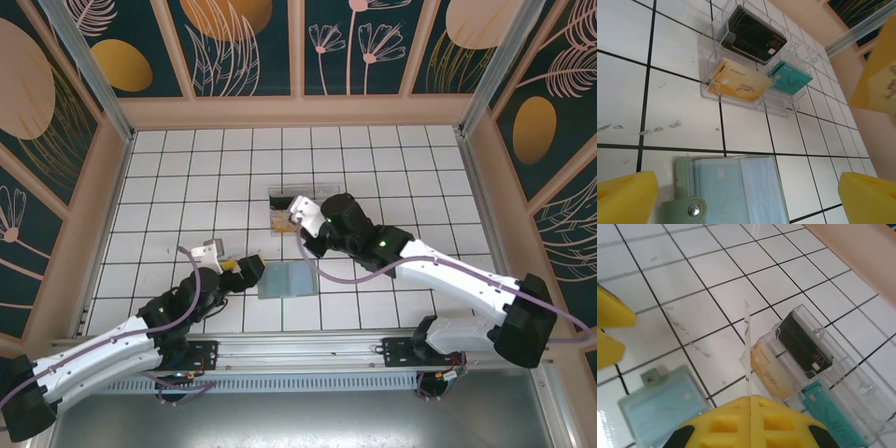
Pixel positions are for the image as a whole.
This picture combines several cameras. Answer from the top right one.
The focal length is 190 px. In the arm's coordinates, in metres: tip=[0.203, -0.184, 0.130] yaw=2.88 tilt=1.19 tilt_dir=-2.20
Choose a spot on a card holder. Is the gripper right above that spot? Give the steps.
Card holder: pixel (723, 184)
Going straight down, the gripper lands at: (666, 202)
Offset right in the image ~ 0.062 m
Offset up in the image ~ 0.025 m
Image right, in the arm's axes = (cos(yaw), sin(yaw)) = (cos(2.88), sin(2.88)) = (-0.966, 0.259)
Image up, in the arm's axes = (-sin(yaw), cos(yaw)) = (-0.259, -0.966)
Move = offset right * image right + offset up * image up = 0.062 * (-0.966, 0.259) + 0.025 * (-0.259, -0.966) = (-0.066, -0.008) m
Goal = tip + move = (0.203, -0.184) + (-0.066, -0.008) = (0.137, -0.192) m
Length of the move = sqrt((-0.066)**2 + (-0.008)**2) = 0.066 m
Lined up (within 0.02 m)? 0.066 >= 0.02, so no
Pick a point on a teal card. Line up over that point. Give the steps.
Teal card: pixel (789, 76)
Going straight down, the gripper lands at: (666, 202)
Offset right in the image ~ 0.144 m
Offset up in the image ~ 0.205 m
Image right, in the arm's axes = (cos(yaw), sin(yaw)) = (cos(2.88), sin(2.88)) = (-0.966, 0.259)
Image up, in the arm's axes = (-sin(yaw), cos(yaw)) = (-0.259, -0.966)
Move = offset right * image right + offset up * image up = 0.144 * (-0.966, 0.259) + 0.205 * (-0.259, -0.966) = (-0.192, -0.161) m
Goal = tip + move = (0.203, -0.184) + (-0.192, -0.161) = (0.011, -0.345) m
Length of the move = sqrt((-0.192)**2 + (-0.161)**2) = 0.251 m
Lined up to begin with (within 0.02 m)? 0.251 >= 0.02, so no
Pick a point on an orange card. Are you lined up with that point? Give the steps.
Orange card: pixel (741, 83)
Going straight down, the gripper lands at: (666, 202)
Offset right in the image ~ 0.061 m
Offset up in the image ~ 0.159 m
Image right, in the arm's axes = (cos(yaw), sin(yaw)) = (cos(2.88), sin(2.88)) = (-0.966, 0.259)
Image up, in the arm's axes = (-sin(yaw), cos(yaw)) = (-0.259, -0.966)
Move = offset right * image right + offset up * image up = 0.061 * (-0.966, 0.259) + 0.159 * (-0.259, -0.966) = (-0.100, -0.138) m
Goal = tip + move = (0.203, -0.184) + (-0.100, -0.138) = (0.103, -0.322) m
Length of the move = sqrt((-0.100)**2 + (-0.138)**2) = 0.170 m
Lined up (within 0.02 m)? 0.170 >= 0.02, so no
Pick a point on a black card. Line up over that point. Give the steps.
Black card: pixel (751, 32)
Going straight down, the gripper lands at: (666, 202)
Offset right in the image ~ 0.035 m
Offset up in the image ~ 0.201 m
Image right, in the arm's axes = (cos(yaw), sin(yaw)) = (cos(2.88), sin(2.88)) = (-0.966, 0.259)
Image up, in the arm's axes = (-sin(yaw), cos(yaw)) = (-0.259, -0.966)
Move = offset right * image right + offset up * image up = 0.035 * (-0.966, 0.259) + 0.201 * (-0.259, -0.966) = (-0.086, -0.185) m
Goal = tip + move = (0.203, -0.184) + (-0.086, -0.185) = (0.117, -0.369) m
Length of the move = sqrt((-0.086)**2 + (-0.185)**2) = 0.204 m
Lined up to begin with (within 0.02 m)? 0.204 >= 0.02, so no
